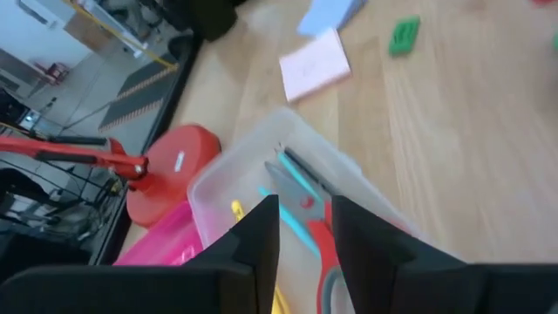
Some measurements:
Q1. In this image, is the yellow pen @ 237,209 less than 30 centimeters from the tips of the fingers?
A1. Yes.

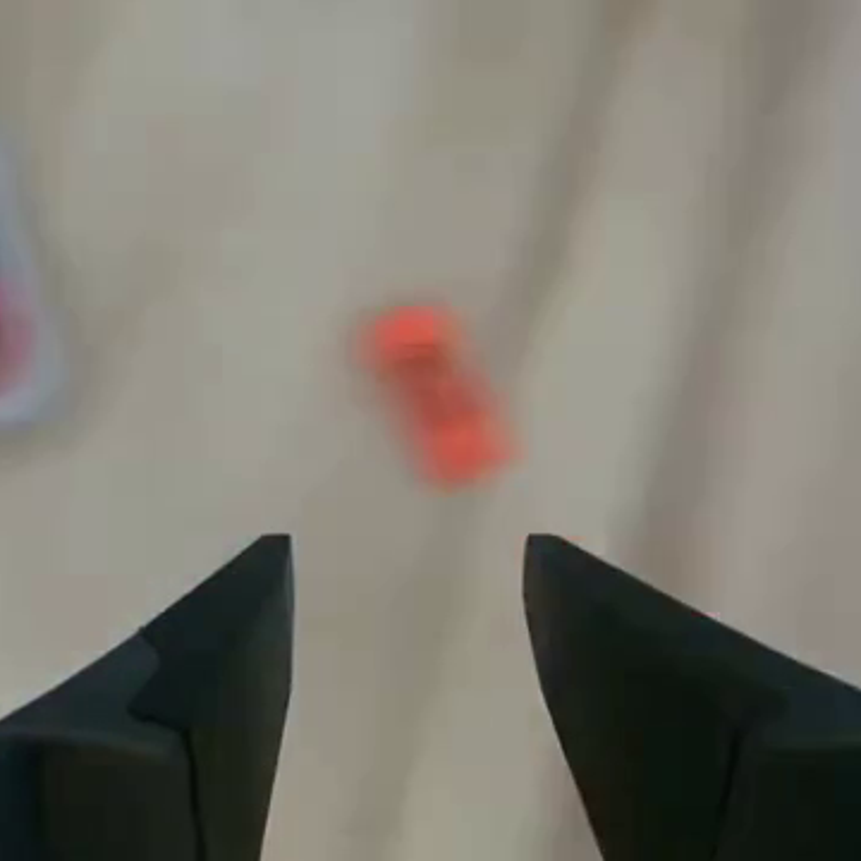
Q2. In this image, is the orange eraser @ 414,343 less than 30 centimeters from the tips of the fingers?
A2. Yes.

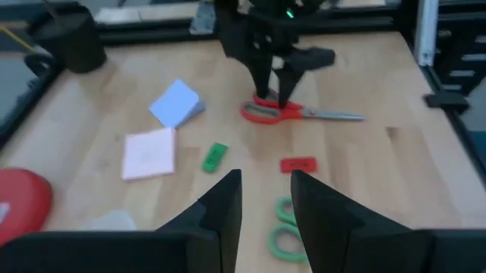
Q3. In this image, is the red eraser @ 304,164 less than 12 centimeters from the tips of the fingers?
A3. No.

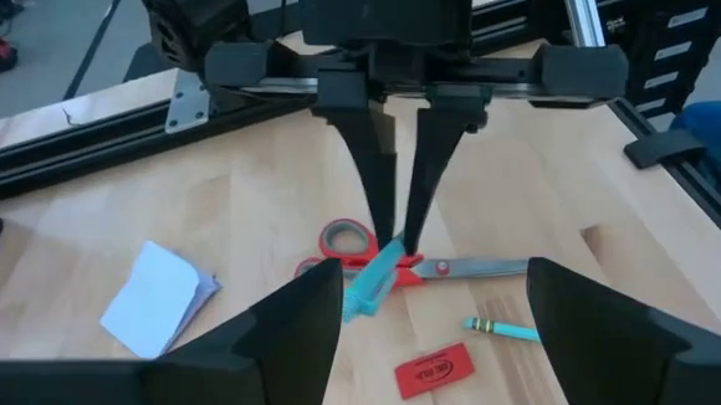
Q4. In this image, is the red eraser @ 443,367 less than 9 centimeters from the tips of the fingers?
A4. No.

